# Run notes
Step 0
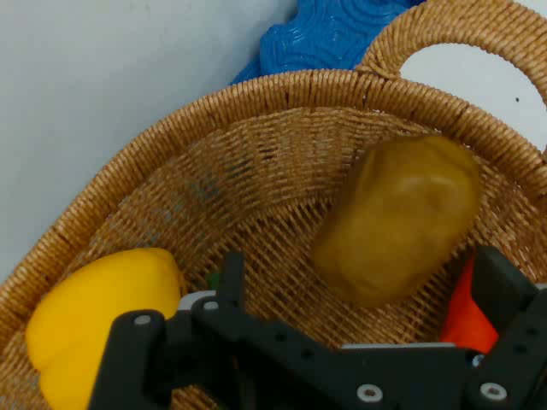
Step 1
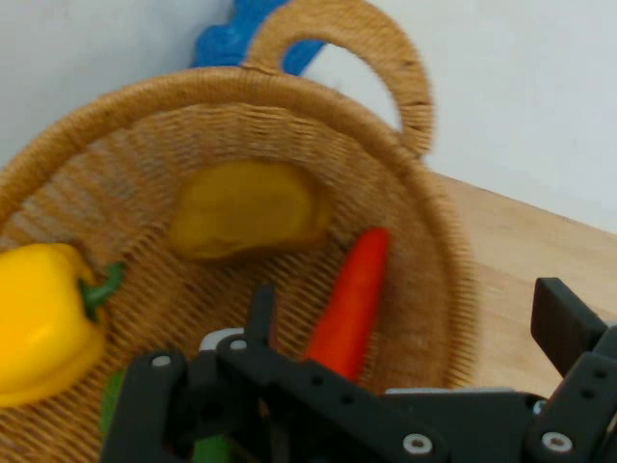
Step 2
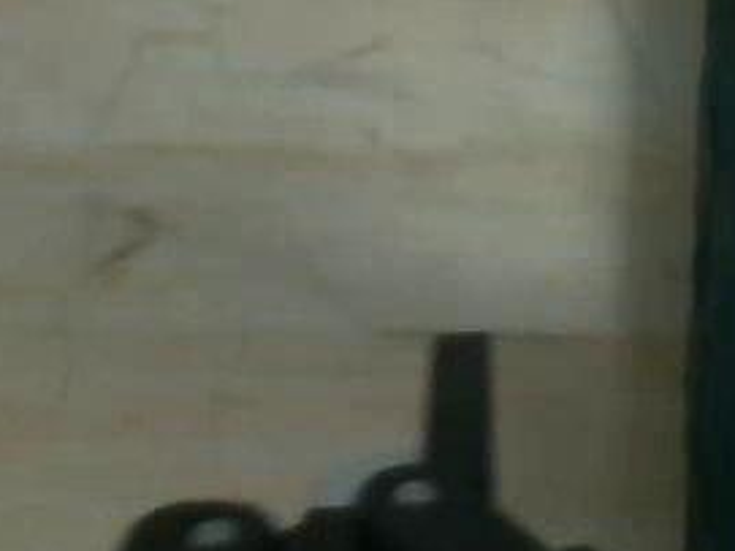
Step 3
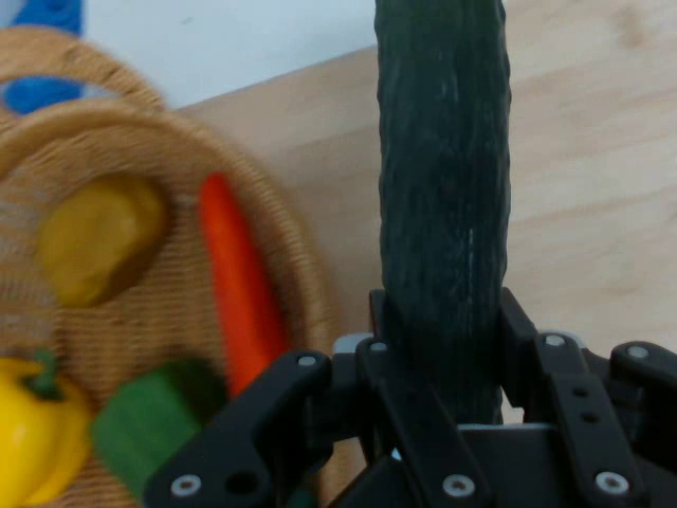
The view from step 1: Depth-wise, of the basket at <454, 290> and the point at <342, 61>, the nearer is the basket at <454, 290>.
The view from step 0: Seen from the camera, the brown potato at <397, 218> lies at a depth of 24.8 cm.
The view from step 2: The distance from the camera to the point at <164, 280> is 23.2 cm.
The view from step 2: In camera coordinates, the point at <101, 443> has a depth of 23.1 cm.
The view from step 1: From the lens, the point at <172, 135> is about 33.7 cm away.
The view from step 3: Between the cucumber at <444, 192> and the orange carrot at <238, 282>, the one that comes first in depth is the cucumber.
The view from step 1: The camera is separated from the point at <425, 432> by 9.6 cm.
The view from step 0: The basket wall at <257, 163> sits 29.5 cm from the camera.
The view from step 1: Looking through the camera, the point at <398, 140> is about 29.4 cm away.
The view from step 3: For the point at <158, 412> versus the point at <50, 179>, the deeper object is the point at <50, 179>.
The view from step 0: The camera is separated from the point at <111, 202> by 27.6 cm.
